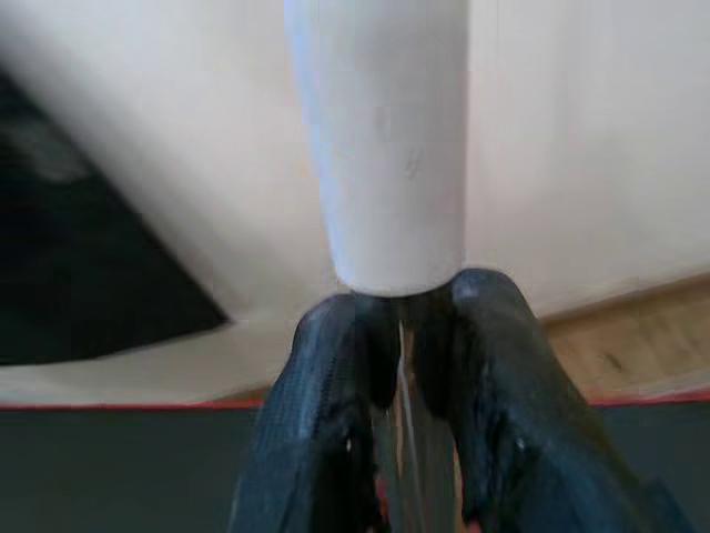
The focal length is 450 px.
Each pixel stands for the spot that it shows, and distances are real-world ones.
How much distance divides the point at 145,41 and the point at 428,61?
0.37 m

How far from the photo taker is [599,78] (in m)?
0.41

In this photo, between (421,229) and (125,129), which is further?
(125,129)

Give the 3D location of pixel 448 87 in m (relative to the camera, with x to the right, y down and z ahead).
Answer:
(0.014, -0.026, 0.068)

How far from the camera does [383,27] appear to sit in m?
0.06

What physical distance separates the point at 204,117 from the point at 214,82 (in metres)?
0.04

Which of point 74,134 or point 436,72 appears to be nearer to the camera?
point 436,72

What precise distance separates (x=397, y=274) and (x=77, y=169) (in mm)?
441

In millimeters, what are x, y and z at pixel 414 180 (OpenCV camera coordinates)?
(9, -13, 70)

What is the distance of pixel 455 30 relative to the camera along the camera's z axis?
65 millimetres

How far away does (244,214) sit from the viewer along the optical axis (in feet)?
1.64

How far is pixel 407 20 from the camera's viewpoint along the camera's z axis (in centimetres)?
6.1

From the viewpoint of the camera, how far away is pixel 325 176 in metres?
0.08

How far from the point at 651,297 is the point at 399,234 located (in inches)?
36.20

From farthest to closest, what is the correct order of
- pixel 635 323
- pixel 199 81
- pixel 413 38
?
pixel 635 323
pixel 199 81
pixel 413 38

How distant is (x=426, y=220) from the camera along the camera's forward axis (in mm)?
74

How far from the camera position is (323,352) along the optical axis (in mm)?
71

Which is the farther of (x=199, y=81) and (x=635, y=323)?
(x=635, y=323)

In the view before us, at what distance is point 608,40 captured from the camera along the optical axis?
380mm

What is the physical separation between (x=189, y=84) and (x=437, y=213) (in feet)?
1.24

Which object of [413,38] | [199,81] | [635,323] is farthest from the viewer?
[635,323]

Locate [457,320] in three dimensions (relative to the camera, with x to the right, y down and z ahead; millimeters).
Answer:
(18, 10, 79)
